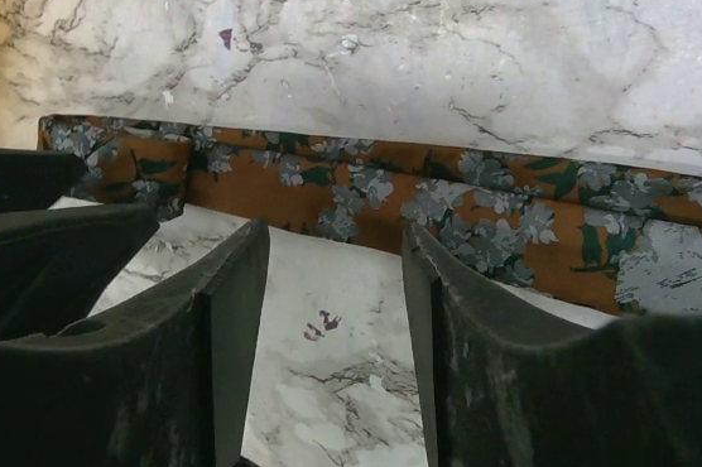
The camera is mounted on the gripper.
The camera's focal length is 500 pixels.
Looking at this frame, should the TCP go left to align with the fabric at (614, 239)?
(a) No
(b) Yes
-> (a) No
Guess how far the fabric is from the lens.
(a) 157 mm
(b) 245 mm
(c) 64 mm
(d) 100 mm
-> (a) 157 mm
